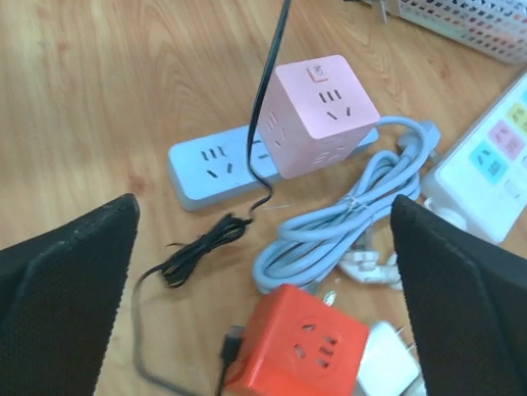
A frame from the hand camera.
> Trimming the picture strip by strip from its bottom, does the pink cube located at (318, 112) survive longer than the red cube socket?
Yes.
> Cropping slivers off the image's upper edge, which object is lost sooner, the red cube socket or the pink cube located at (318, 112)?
The pink cube.
